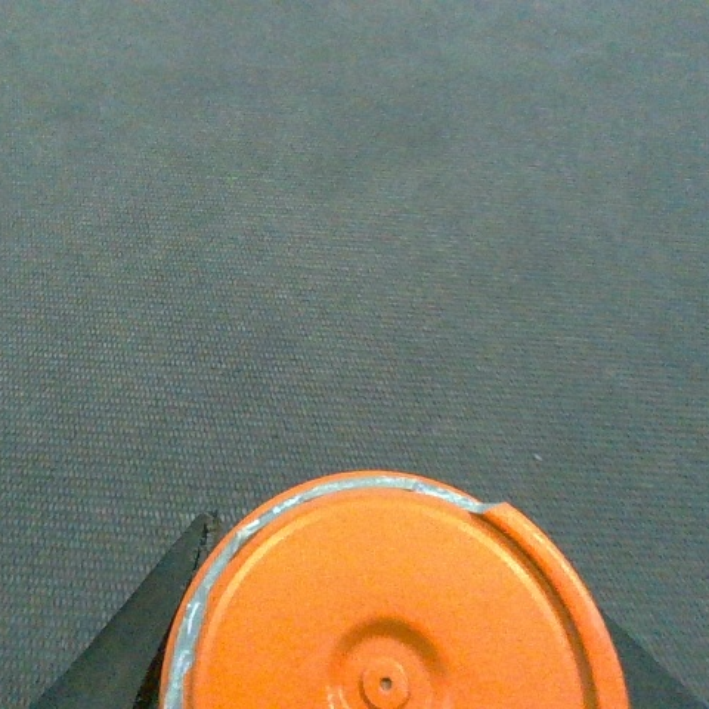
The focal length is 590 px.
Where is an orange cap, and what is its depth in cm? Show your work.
Position in the image: (374, 590)
Endpoints: (189, 590), (585, 590)
Apparent size = 585 - 189 = 396 px
Actual size ~ 4.5 cm
Depth = focal length * actual size / apparent size = 590 * 4.5 / 396 = 6.7 cm
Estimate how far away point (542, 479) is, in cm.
16.6
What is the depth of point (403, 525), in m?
0.069
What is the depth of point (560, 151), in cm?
24.9
